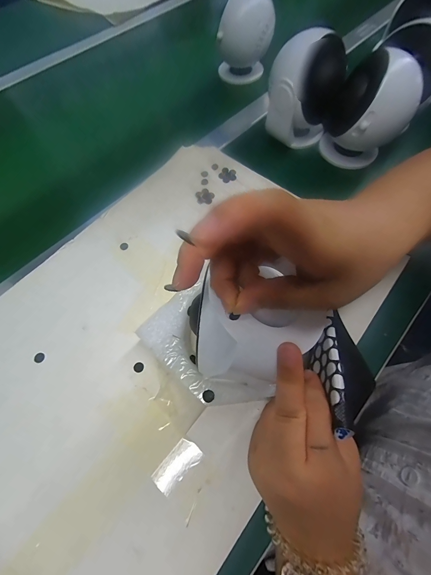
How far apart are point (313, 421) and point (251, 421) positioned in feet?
0.348

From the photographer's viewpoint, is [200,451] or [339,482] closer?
[339,482]

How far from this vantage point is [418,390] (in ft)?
0.760

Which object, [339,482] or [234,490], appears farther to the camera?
[234,490]

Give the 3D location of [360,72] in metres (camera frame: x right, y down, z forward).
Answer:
(0.186, -0.276, 0.341)

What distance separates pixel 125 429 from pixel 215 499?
0.100 m

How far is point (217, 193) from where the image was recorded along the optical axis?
0.378m

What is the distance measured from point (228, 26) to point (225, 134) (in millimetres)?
177

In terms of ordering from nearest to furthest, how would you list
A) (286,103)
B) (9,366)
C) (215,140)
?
1. (9,366)
2. (286,103)
3. (215,140)

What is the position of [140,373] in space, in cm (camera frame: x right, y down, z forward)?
(-7.7, 8.9, 27.4)

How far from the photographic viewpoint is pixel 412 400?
0.753ft

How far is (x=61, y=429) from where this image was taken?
259mm

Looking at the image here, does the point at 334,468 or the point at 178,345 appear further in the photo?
the point at 178,345

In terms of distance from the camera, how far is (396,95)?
319 mm

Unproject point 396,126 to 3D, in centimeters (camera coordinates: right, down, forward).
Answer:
(22.9, -20.4, 33.6)

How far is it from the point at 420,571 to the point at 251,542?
0.368 feet

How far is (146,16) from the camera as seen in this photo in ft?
2.277

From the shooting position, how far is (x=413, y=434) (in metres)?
0.215

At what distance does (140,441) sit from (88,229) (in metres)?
0.263

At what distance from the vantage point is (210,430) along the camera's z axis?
0.815 feet

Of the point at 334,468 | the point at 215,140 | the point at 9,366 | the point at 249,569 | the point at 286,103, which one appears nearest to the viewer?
the point at 334,468

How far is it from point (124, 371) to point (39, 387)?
8.8cm

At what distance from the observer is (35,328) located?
29.6 cm
